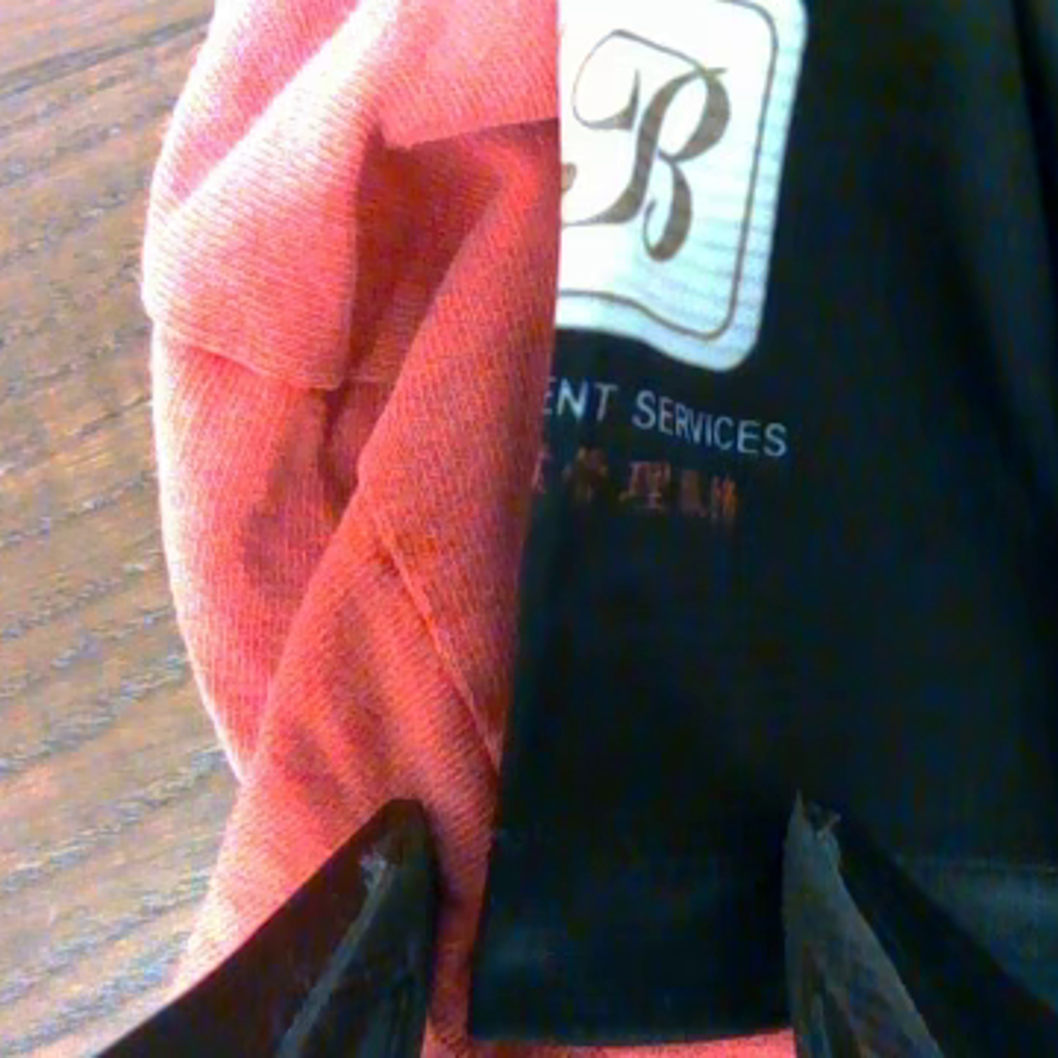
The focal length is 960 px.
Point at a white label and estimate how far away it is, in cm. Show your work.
Pixel: (677, 74)
Endpoints: (566, 183), (778, 185)
Size in pixels = √((778 - 566)² + (185 - 183)²) = 212 px
Actual size ≈ 1.9 cm
Distance from the camera = focal length · actual size / size in pixels = 960 · 1.9 / 212 = 8.6 cm
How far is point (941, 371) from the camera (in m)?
0.089
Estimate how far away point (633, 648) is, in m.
0.086
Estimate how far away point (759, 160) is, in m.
0.085
